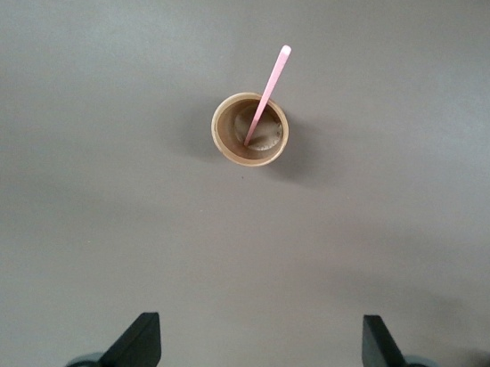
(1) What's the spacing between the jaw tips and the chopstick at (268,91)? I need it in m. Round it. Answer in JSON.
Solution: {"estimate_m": 0.24}
